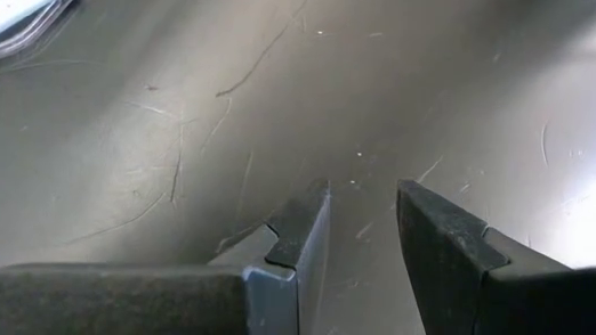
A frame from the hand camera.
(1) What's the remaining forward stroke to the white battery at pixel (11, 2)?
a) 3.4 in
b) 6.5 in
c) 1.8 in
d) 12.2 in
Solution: c
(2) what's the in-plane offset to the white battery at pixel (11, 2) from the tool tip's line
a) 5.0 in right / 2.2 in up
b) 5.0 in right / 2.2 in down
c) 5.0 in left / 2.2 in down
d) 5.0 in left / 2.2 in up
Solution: d
